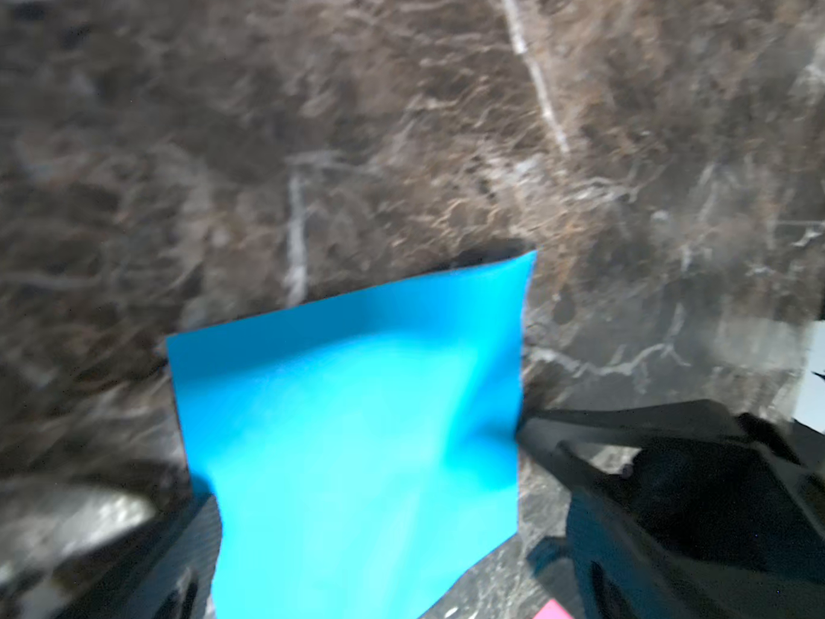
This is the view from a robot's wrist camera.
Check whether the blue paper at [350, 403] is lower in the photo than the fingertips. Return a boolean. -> False.
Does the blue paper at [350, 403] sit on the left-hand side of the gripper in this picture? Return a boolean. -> true
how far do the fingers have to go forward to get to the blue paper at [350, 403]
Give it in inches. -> Roughly 0.9 inches ahead of the tips.
